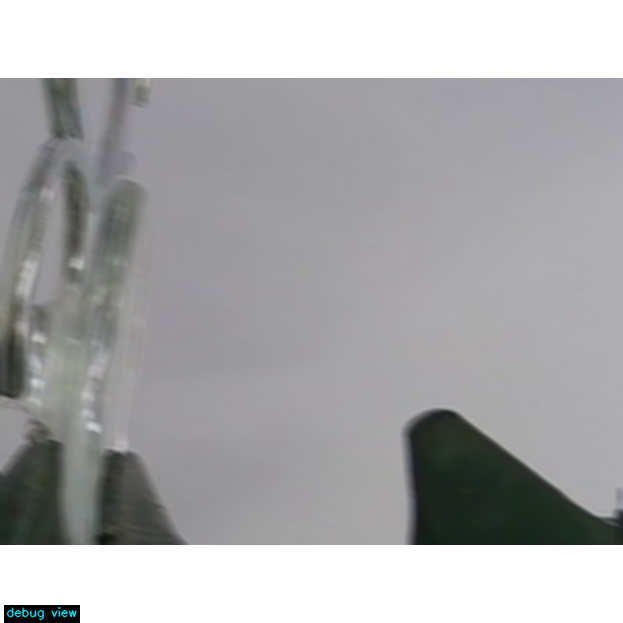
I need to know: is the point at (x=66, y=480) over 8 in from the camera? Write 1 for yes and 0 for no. 0
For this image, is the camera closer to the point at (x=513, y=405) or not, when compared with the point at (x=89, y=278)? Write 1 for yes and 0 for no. 0
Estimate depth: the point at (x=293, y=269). 23.4 in or so.
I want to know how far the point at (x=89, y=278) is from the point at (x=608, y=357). 21.0 in or so.
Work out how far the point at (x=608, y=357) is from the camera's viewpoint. Roughly 24.6 in.
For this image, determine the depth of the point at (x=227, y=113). 22.3 in or so.
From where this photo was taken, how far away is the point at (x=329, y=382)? Roughly 24.2 in.
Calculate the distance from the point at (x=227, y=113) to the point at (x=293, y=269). Somewhere around 3.9 in.
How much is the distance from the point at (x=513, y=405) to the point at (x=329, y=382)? 4.4 in or so.
